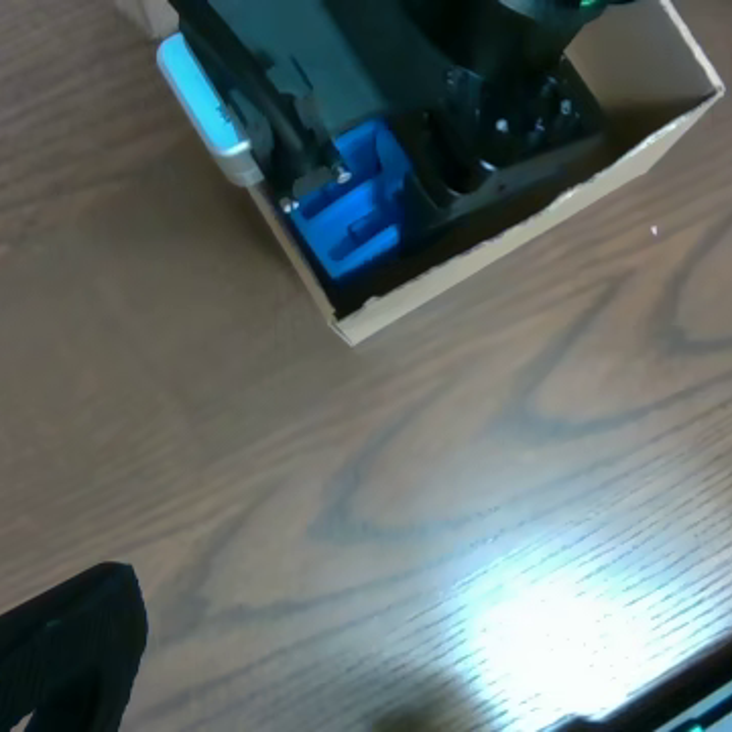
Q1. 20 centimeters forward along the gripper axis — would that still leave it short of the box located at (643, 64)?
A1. Yes.

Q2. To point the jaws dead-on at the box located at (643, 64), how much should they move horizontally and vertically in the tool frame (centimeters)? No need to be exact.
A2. Right by 9 centimeters, then up by 6 centimeters.

